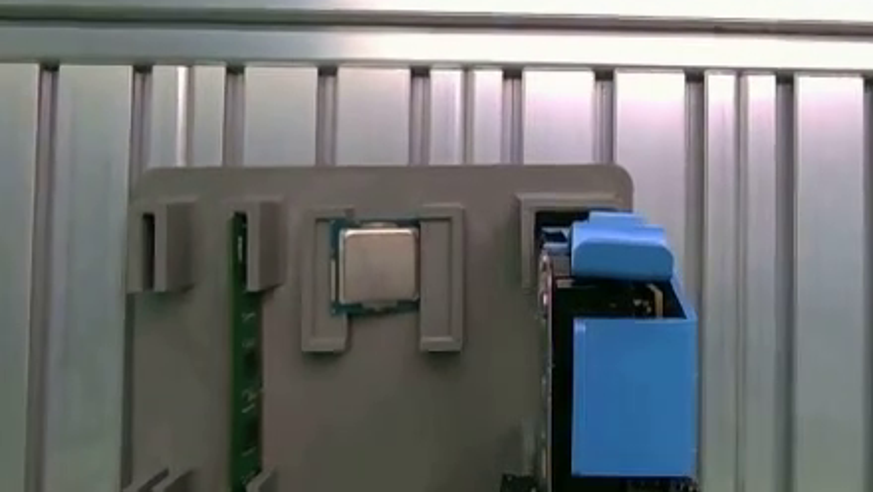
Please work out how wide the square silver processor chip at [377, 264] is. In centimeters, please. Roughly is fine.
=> 3 centimeters
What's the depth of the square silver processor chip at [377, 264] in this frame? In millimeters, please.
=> 317 millimeters
